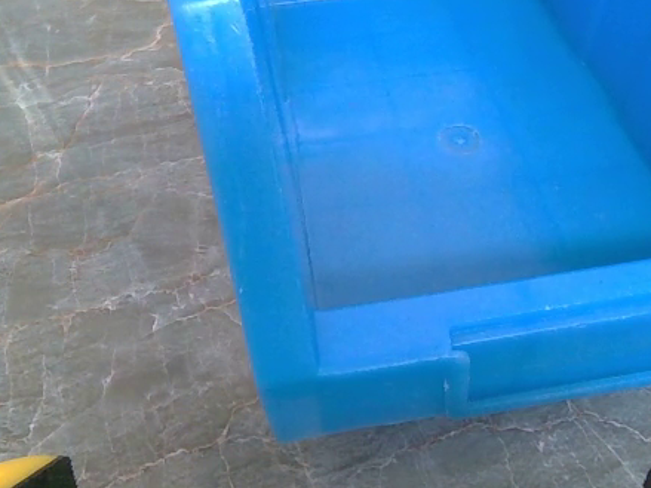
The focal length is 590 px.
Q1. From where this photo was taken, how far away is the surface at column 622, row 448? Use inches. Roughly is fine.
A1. 6 inches

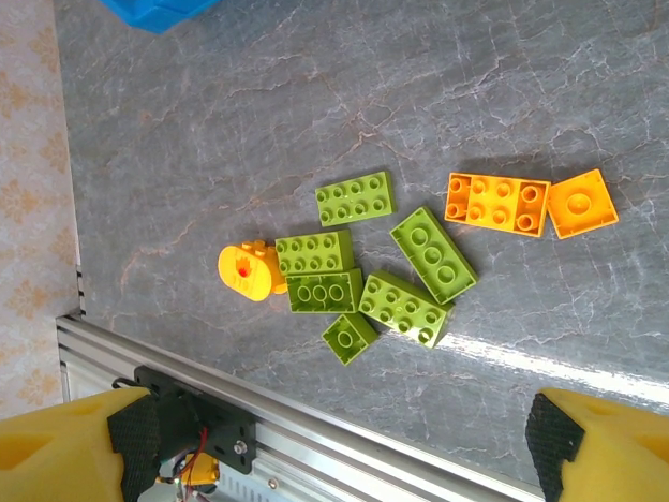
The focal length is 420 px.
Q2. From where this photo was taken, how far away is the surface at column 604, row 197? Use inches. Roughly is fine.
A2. 9 inches

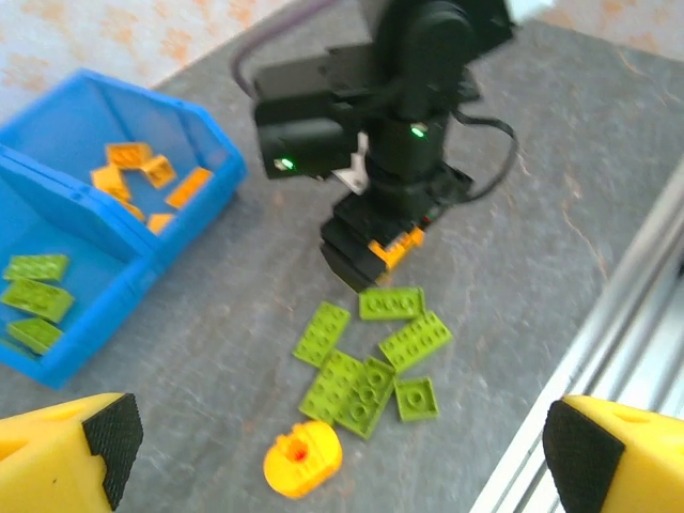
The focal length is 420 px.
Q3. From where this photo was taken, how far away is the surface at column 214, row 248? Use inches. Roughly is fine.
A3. 19 inches

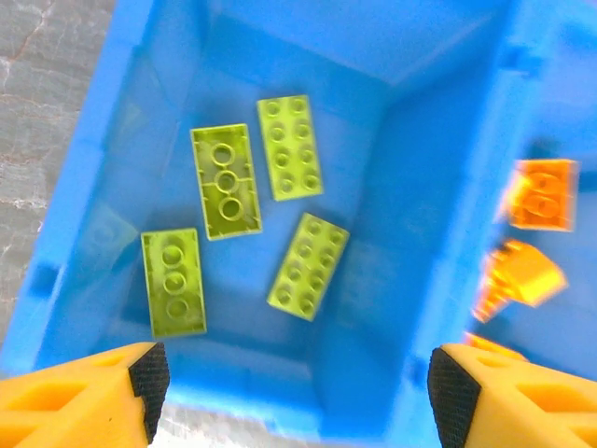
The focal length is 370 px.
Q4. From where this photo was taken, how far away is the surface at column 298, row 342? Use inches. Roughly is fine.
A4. 10 inches

